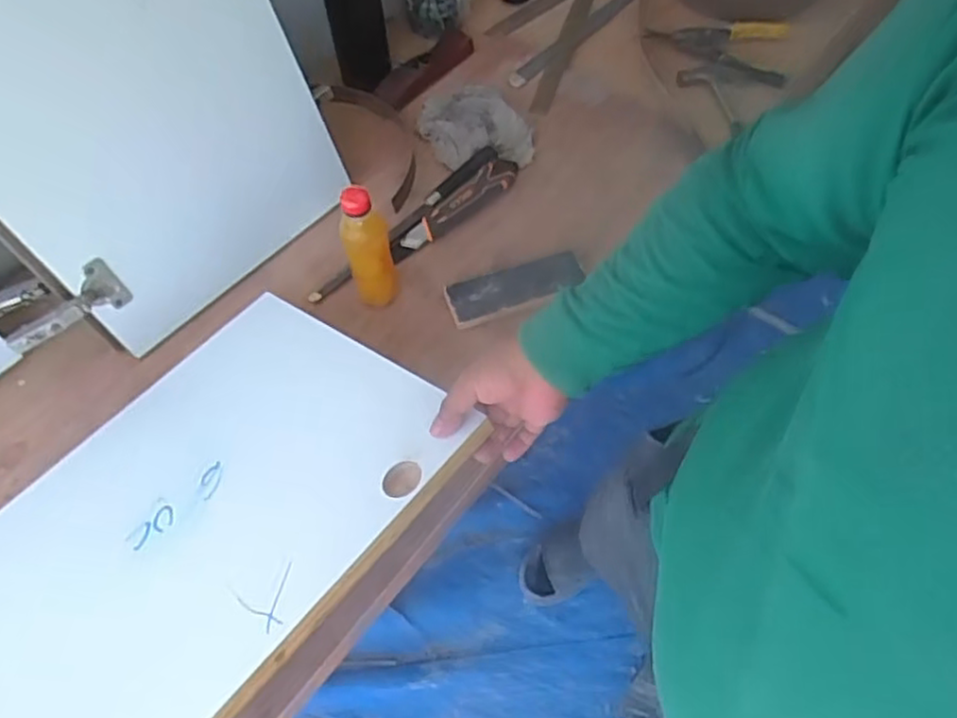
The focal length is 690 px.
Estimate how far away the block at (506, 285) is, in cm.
87.7
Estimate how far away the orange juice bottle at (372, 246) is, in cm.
80.1
